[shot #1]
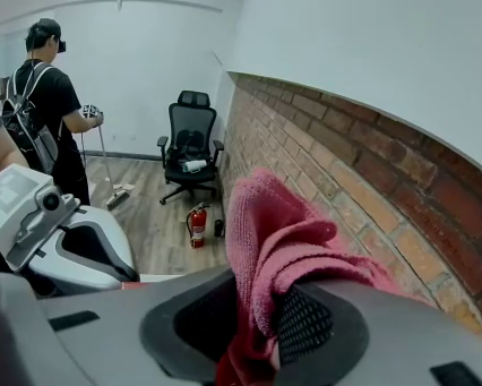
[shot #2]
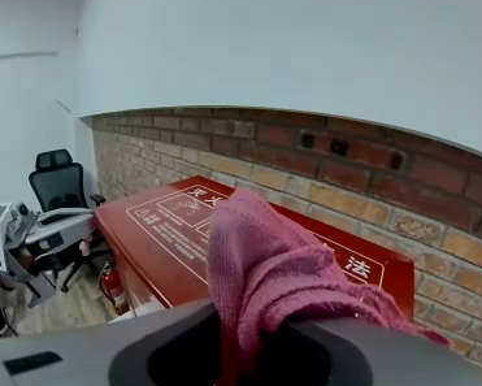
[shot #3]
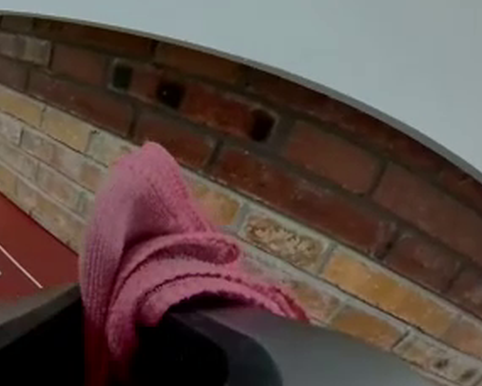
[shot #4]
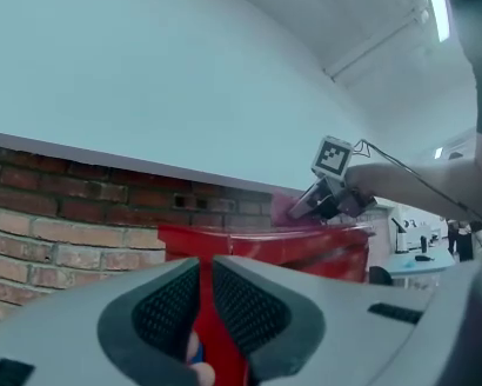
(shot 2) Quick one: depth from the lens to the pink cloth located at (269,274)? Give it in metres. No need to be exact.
About 0.1 metres.

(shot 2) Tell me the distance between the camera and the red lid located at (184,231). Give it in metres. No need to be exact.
Close to 0.2 metres.

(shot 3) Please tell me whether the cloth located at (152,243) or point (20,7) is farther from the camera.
The farther one is point (20,7).

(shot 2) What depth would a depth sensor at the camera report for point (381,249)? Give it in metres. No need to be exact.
That's 0.2 metres.

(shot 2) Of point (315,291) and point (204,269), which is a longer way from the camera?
point (204,269)

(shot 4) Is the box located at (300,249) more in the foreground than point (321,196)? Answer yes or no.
yes

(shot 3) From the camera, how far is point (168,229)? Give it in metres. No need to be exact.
Close to 0.1 metres.

